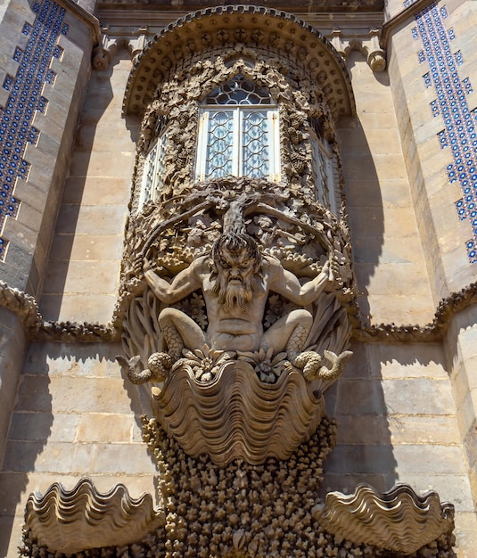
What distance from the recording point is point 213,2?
1248 cm

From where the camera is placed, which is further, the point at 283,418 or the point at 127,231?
the point at 127,231

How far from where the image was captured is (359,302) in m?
8.39

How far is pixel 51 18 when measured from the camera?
11008 mm

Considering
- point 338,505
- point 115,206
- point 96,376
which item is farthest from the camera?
point 115,206

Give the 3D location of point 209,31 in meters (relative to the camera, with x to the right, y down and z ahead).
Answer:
(-0.41, -3.56, 10.12)

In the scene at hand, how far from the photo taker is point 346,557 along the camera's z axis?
6.15 meters

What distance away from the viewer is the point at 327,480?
6.88 metres

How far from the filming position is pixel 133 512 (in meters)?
6.13

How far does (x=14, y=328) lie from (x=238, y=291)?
98.4 inches

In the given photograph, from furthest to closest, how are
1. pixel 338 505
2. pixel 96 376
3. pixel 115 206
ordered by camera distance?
pixel 115 206 > pixel 96 376 > pixel 338 505

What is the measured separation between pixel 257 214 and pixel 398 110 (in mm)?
4018

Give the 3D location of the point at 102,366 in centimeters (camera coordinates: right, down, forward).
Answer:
(-149, 97, 774)

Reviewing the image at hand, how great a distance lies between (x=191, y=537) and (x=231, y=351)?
5.49 ft

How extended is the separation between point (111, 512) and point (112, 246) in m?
3.78

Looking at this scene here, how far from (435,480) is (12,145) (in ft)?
20.9

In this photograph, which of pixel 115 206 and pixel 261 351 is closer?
pixel 261 351

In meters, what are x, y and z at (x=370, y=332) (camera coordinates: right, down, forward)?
(1.48, 0.59, 7.88)

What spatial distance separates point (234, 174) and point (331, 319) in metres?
2.13

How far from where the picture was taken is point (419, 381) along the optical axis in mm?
7574

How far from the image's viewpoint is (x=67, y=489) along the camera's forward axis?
21.8 ft

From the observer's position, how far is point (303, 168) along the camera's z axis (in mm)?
8523

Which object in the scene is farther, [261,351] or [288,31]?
[288,31]
